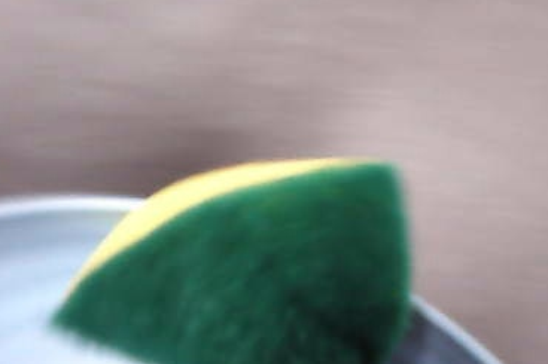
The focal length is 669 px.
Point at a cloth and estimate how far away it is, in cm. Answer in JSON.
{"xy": [268, 300], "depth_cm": 9.9}
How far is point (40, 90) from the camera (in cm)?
34.7
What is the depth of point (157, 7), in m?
0.38
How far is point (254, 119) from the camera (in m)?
0.35
